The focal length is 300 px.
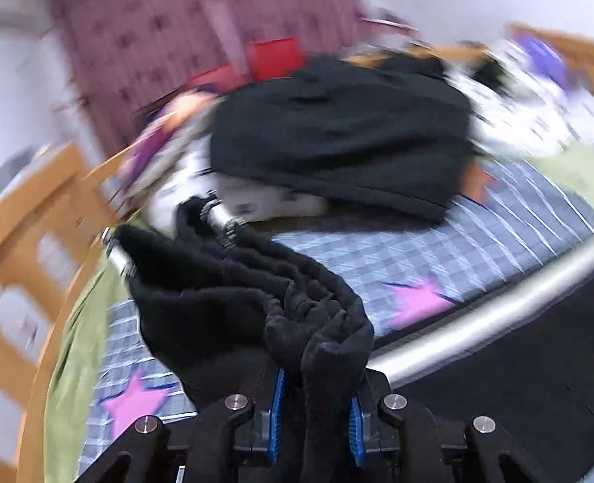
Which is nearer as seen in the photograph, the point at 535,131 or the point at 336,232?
the point at 336,232

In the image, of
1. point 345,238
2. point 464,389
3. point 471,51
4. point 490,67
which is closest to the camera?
point 464,389

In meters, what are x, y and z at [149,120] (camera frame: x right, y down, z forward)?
(-1.067, -0.896, 1.833)

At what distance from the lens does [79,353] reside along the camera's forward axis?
1.612 ft

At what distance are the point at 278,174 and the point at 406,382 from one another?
1.238ft

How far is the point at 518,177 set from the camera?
0.484 metres

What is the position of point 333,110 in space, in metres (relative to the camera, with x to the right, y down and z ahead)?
(0.064, -0.242, 0.507)

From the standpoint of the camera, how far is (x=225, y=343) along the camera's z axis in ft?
0.471

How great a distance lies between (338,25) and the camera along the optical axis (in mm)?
1916

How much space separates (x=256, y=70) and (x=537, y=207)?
1.952 meters

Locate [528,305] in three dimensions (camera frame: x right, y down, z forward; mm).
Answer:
(297, 75, 290)

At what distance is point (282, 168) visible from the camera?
499 mm

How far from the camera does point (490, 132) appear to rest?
0.607 m

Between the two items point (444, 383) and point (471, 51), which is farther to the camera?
point (471, 51)

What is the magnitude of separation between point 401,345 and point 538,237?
32.3cm

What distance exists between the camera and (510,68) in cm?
72.6

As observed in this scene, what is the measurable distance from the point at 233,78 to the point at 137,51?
2.666ft

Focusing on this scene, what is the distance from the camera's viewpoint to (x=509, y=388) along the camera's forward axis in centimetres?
22.1

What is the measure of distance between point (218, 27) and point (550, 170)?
2.182 metres

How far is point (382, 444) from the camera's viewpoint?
6.1cm

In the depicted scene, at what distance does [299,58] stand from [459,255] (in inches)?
77.56

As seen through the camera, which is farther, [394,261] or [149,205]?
[149,205]

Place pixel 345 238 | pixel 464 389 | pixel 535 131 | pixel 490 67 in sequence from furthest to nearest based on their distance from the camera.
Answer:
pixel 490 67
pixel 535 131
pixel 345 238
pixel 464 389
